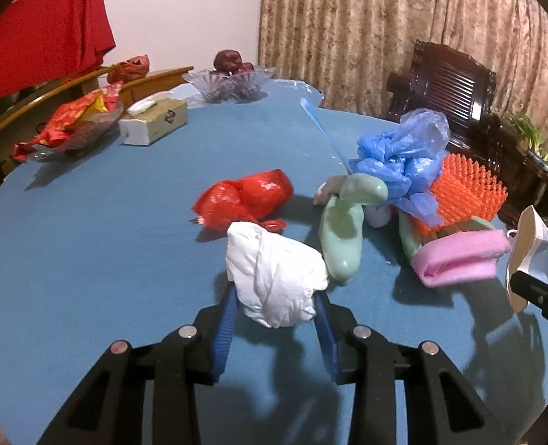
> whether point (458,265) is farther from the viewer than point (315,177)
no
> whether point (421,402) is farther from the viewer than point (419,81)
no
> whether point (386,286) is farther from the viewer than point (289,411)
yes
